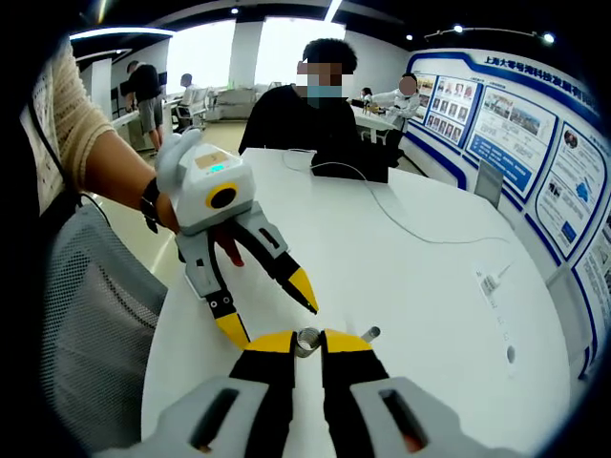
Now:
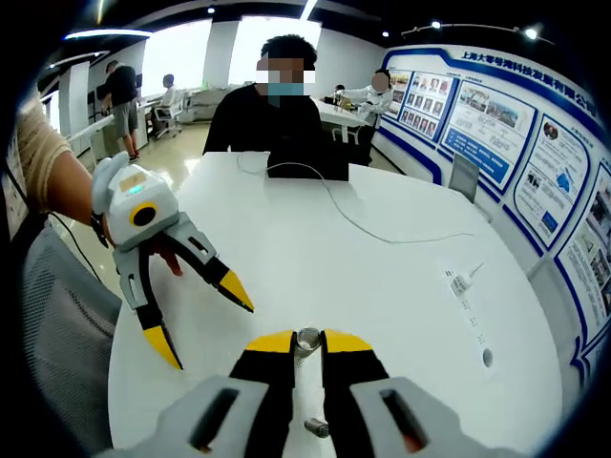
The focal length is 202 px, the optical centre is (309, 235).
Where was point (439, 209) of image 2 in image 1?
[469, 214]
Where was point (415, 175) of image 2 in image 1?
[441, 180]
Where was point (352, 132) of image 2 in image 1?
[380, 135]
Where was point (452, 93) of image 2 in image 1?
[476, 99]
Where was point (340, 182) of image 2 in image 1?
[380, 184]
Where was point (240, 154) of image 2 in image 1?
[284, 151]
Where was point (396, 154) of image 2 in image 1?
[422, 158]
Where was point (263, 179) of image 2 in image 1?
[307, 177]
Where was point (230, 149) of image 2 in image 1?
[266, 147]
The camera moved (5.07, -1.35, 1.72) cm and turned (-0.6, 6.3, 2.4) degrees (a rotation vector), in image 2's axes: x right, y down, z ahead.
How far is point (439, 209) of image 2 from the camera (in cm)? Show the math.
Same point in image 1: (469, 214)
Lens distortion: too large to triangulate
Depth ~ 58.2 cm
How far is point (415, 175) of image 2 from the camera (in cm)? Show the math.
Same point in image 1: (441, 180)
Lens distortion: too large to triangulate
Depth ~ 265.5 cm
